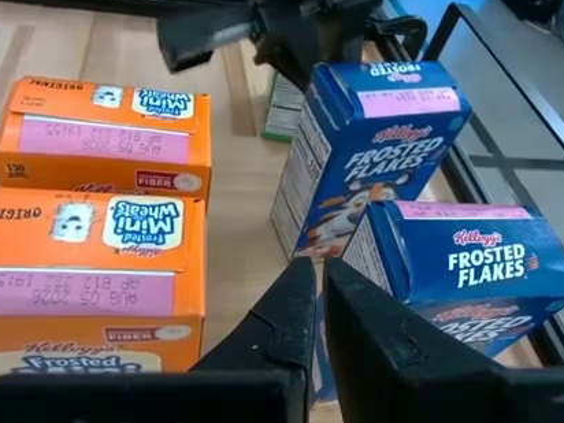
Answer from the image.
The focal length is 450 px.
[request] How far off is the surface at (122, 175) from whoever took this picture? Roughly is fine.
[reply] The surface at (122, 175) sits about 15 cm away.
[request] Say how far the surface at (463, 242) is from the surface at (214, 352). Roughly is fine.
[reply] Roughly 11 cm.
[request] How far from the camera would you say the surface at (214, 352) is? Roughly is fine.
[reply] I'd say 6 cm.
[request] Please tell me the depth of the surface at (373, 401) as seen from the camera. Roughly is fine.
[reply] That's 7 cm.
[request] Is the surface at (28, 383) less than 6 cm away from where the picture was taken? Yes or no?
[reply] yes
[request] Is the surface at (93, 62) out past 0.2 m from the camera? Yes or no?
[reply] yes
